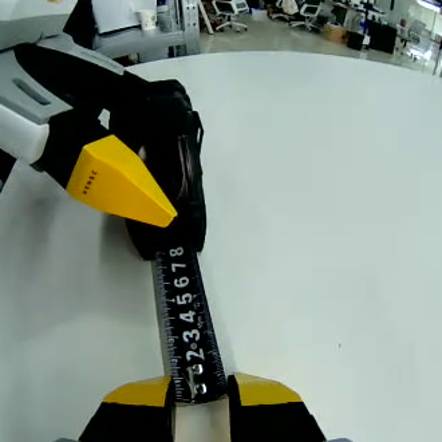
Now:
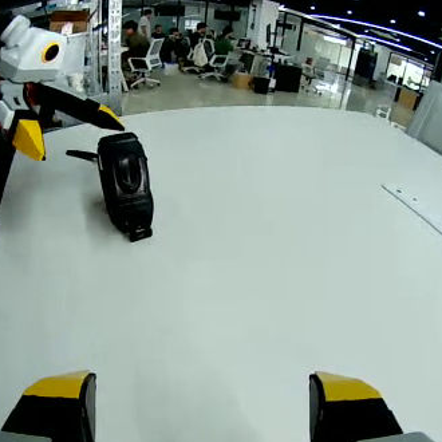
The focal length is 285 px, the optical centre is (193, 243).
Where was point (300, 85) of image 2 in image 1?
[395, 46]
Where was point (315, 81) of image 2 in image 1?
[410, 44]
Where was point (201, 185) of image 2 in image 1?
[298, 173]
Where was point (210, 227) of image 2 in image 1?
[308, 267]
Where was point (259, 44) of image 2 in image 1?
out of view
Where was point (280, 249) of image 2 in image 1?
[410, 331]
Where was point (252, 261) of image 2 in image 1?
[365, 357]
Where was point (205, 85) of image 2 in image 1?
[296, 33]
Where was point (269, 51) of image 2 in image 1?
[363, 6]
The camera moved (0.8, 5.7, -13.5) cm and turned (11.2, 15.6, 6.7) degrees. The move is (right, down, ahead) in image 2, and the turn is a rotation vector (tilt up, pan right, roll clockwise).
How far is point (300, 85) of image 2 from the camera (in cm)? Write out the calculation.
Match in image 1: (395, 46)
Lens distortion: too large to triangulate
Depth by eye ≈ 432.5 cm
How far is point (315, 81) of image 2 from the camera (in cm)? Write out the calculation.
Match in image 1: (410, 44)
Lens distortion: too large to triangulate
Depth by eye ≈ 442.1 cm
